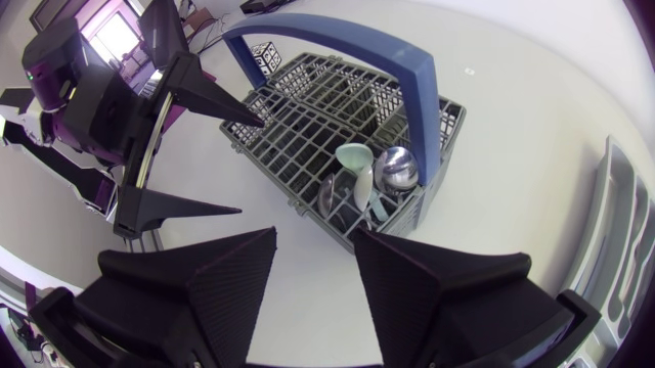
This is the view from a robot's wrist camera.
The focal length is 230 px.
Q: Is it the case that the point at (425, 115) is closer to the camera than the spoons @ (395, 168)? Yes or no?
A: yes
Q: Is the point at (440, 203) farther from the camera than the point at (344, 24)? Yes or no?
A: yes
Q: What's the depth of the point at (210, 73) in this frame? A rough figure will do.
A: approx. 66 centimeters
Q: Is the point at (241, 320) at less than 9.3 centimeters from the camera? Yes or no?
A: yes
Q: Tell me: the point at (425, 220) or the point at (355, 26), which is nearer the camera?
A: the point at (355, 26)
Q: Using depth, how far is the point at (241, 320) from the spoons @ (395, 168)? A rough figure will do.
A: approx. 11 centimeters
